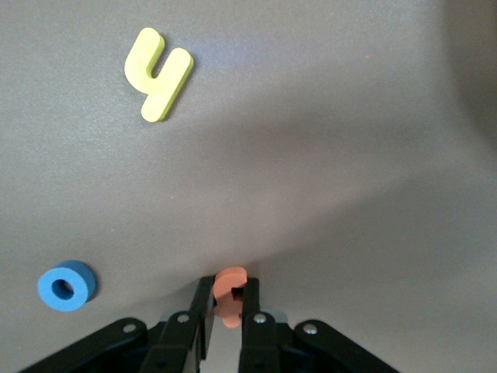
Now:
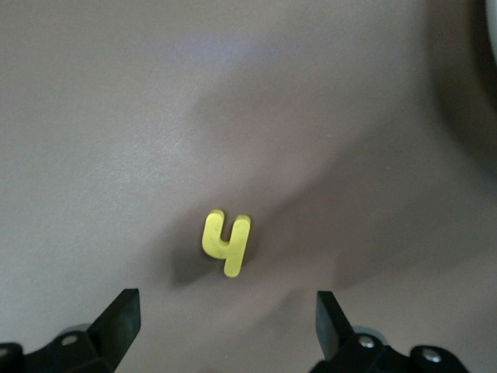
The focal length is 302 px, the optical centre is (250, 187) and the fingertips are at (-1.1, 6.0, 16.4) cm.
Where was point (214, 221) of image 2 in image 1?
[149, 41]
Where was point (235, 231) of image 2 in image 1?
[169, 63]
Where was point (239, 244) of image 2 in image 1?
[169, 82]
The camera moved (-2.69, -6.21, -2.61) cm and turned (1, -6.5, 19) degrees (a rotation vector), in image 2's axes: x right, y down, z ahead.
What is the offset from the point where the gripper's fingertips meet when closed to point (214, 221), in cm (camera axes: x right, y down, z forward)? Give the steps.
Same point in image 1: (149, 41)
Lens distortion: small
Corrected for the turn = (149, 41) rotated by (-1, 6.5, -19) degrees = (147, 86)
Disparity in y = 86 - 221 = -135 px
Pixels from centre = 86 - 187 = -101 px
Depth = (focal length · move down - pixels from centre · move ahead) / disparity = (302 · (-6.21) - (-101) · (-2.61)) / (-135) = (-1875.42 - 263.61) / (-135) = -2139.03 / (-135) = 15.8 cm
Right of the camera = (x - centre x) · depth / focal length = (214 - 250) · 15.8 / 302 = -1.9 cm
Down from the camera = (y - centre y) · depth / focal length = (221 - 187) · 15.8 / 302 = 1.8 cm
Offset = (right, down, depth) - fingertips = (-1.9, 1.8, 15.8) - (-1.1, 6.0, 16.4) = (-0.8, -4.2, -0.6) cm
If I closed now, would that point be between the fingertips? no
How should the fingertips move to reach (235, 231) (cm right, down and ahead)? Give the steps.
Same point in image 1: (169, 63)
Lens distortion: small
Corrected for the turn = (169, 63) rotated by (-1, 6.5, -19) degrees = (171, 99)
Disparity in y = 99 - 231 = -132 px
Pixels from centre = 99 - 187 = -88 px
Depth = (focal length · move down - pixels from centre · move ahead) / disparity = (302 · (-6.21) - (-88) · (-2.61)) / (-132) = (-1875.42 - 229.68) / (-132) = -2105.1 / (-132) = 15.9 cm
Right of the camera = (x - centre x) · depth / focal length = (235 - 250) · 15.9 / 302 = -0.8 cm
Down from the camera = (y - centre y) · depth / focal length = (231 - 187) · 15.9 / 302 = 2.3 cm
Offset = (right, down, depth) - fingertips = (-0.8, 2.3, 15.9) - (-1.1, 6.0, 16.4) = (0.3, -3.7, -0.5) cm
If I closed now, would that point be between the fingertips? no
